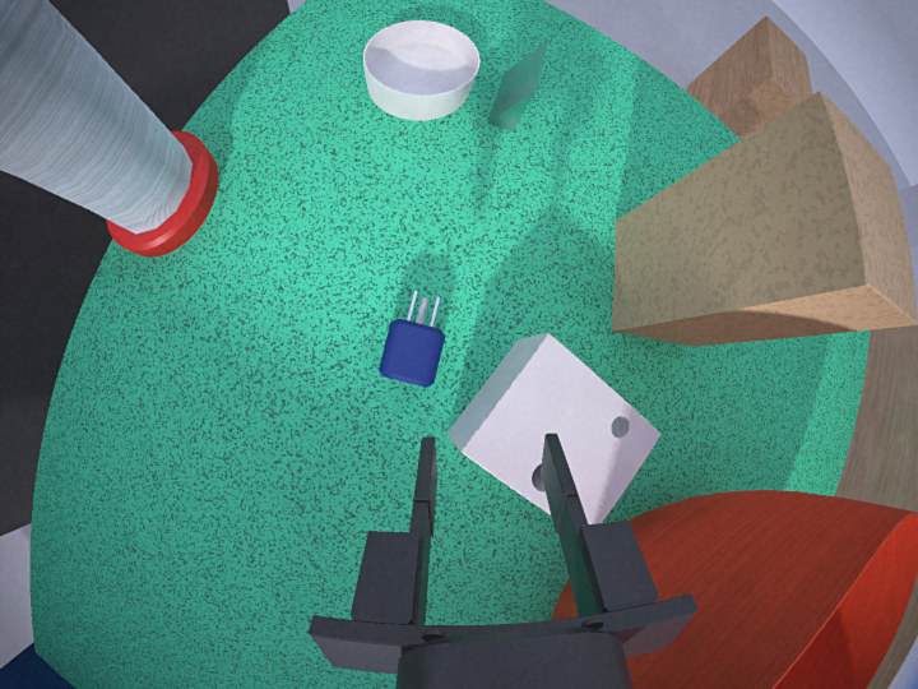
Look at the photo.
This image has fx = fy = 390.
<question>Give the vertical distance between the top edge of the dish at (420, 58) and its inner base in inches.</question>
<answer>0.9</answer>
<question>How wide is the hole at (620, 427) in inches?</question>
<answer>0.5</answer>
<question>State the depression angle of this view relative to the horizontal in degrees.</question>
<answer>80</answer>
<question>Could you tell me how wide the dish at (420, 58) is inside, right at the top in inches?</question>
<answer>3.0</answer>
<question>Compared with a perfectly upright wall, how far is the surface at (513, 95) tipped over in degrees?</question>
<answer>21</answer>
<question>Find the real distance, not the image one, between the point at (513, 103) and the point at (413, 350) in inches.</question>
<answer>6.7</answer>
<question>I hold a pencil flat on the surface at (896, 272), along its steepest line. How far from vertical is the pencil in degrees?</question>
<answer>90</answer>
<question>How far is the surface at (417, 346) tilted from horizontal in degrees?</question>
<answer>0</answer>
